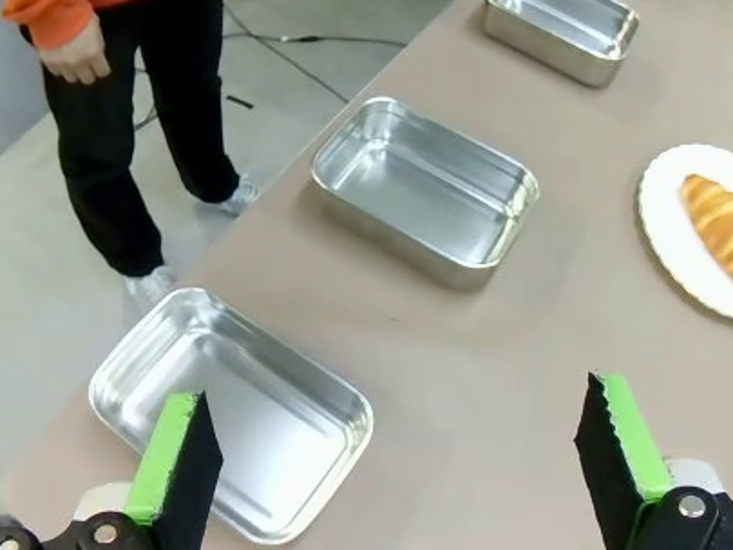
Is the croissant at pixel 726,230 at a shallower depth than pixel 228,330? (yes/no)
No.
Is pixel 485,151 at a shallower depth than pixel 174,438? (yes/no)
No.
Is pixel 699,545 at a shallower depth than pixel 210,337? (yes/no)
Yes.
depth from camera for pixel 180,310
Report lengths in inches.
Approximately 19.0 inches.
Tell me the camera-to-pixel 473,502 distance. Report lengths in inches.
Approximately 18.8 inches.
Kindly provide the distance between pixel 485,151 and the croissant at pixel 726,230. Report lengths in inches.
Approximately 10.4 inches.
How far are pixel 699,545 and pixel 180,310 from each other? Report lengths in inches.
Approximately 17.4 inches.
